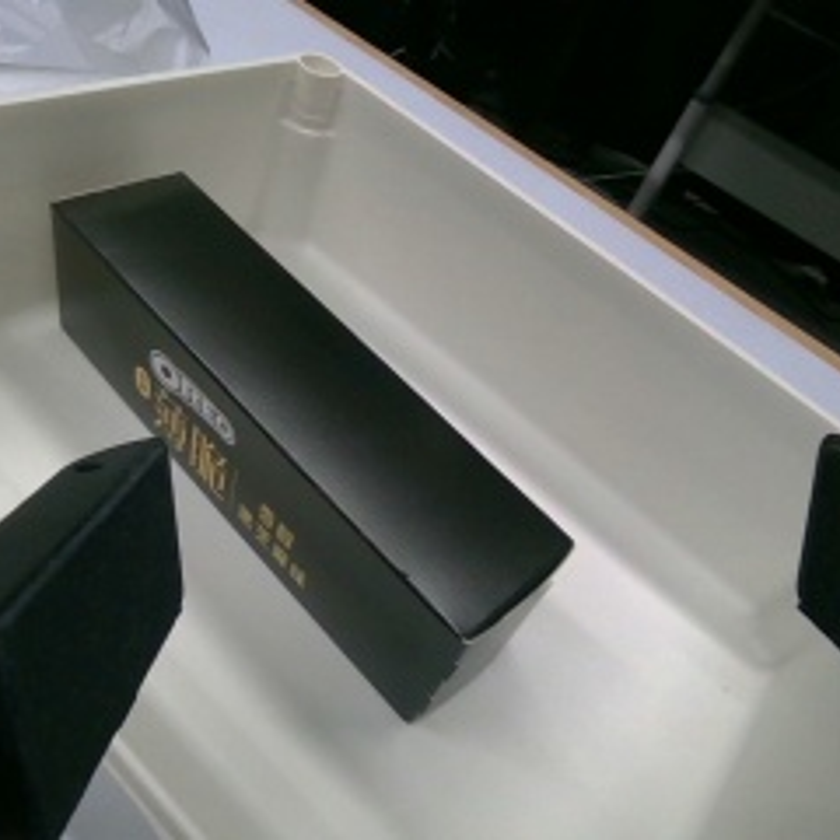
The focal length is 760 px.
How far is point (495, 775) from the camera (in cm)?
21.7
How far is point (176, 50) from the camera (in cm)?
28.1
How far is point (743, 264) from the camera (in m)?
2.066
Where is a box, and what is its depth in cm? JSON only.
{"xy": [390, 526], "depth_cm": 19.4}
